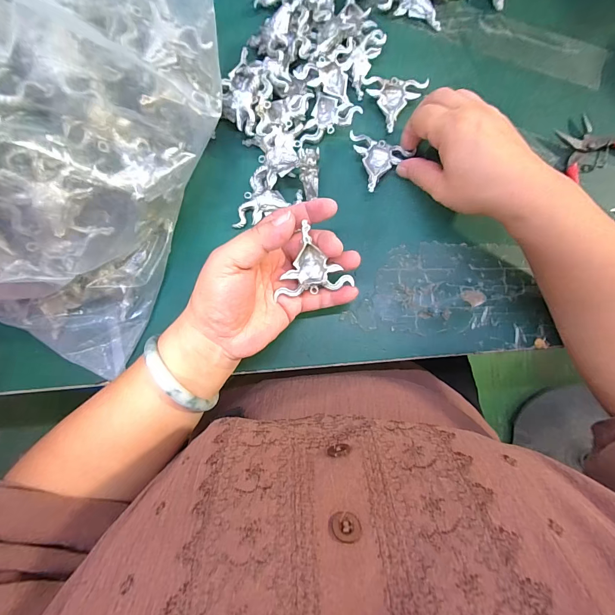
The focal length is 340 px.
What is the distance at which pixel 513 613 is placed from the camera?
126 millimetres

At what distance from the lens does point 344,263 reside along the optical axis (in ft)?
0.851

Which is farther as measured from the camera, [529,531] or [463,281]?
[463,281]

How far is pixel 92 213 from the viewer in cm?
26.1

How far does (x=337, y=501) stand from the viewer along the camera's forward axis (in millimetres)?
160

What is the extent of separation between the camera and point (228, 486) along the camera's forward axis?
0.168 metres

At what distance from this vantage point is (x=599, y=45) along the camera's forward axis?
32.0 centimetres

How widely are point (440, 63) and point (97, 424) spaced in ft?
1.398

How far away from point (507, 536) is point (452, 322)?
178mm

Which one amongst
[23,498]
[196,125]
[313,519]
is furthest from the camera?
[196,125]

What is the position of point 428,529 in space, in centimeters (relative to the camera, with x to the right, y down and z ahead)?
(5.4, 9.9, 15.1)

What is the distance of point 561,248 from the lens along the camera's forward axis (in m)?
0.230

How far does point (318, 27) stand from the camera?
0.318 m

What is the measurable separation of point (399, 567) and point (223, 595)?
72 millimetres

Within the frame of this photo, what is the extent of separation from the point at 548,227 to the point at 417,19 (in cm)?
25.7

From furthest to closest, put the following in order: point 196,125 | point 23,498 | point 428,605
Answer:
1. point 196,125
2. point 23,498
3. point 428,605

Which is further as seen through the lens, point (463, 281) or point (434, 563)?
point (463, 281)

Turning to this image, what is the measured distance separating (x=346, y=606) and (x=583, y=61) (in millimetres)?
467

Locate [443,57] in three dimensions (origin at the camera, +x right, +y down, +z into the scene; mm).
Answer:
(132, -242, 328)

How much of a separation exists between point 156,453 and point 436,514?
187 mm

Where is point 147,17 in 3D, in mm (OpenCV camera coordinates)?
(-117, -212, 247)

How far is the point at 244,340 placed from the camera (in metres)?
0.234

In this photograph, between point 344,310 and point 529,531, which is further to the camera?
point 344,310
